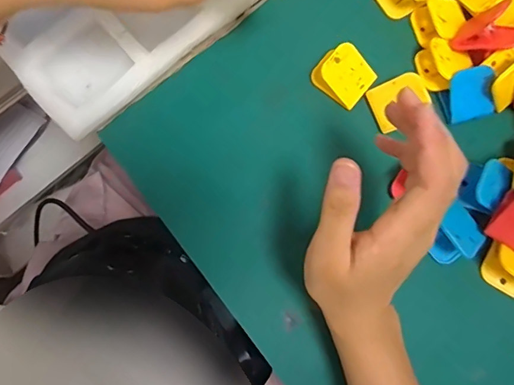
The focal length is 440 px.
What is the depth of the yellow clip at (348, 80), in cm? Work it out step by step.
Edge pixels: (353, 44), (317, 88)
Actual size ≈ 4.5 cm
Size in pixels = sqrt((353 - 317)^2 + (88 - 44)^2) = 57 px
Depth = focal length * actual size / size in pixels = 440 * 4.5 / 57 = 34.7 cm
